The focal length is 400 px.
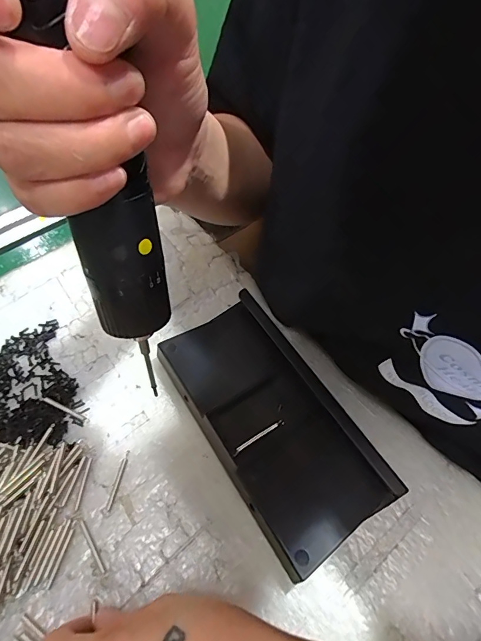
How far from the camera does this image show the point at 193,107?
6.37 inches

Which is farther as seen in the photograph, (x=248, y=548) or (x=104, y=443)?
(x=104, y=443)

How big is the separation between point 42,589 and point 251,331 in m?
0.195

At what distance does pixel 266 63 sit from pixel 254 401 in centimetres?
20.7

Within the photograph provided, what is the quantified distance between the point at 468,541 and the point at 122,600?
20.1 cm

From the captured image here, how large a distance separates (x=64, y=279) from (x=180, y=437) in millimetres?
168

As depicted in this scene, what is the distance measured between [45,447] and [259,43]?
0.934 feet

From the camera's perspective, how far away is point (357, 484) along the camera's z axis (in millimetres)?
234

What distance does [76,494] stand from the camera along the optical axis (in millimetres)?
245

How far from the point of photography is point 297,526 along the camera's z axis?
22.2 cm

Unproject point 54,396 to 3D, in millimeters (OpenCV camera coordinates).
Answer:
(-130, 53, 277)

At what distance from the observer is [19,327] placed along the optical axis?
1.003ft

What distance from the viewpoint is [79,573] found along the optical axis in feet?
0.735

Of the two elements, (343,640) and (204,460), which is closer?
(343,640)

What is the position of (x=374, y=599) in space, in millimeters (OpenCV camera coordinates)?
(74, 154, 220)

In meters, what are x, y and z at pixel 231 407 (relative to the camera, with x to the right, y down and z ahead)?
(-0.005, 0.056, 0.255)

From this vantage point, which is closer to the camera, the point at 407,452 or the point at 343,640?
the point at 343,640

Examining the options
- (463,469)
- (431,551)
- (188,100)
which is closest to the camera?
(188,100)

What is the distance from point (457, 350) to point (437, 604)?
15.1 cm

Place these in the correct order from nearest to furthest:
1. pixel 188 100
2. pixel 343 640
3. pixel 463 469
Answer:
pixel 188 100 < pixel 343 640 < pixel 463 469

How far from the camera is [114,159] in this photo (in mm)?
128

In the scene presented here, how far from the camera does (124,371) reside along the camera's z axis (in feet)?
0.952

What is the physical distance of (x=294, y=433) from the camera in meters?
0.248
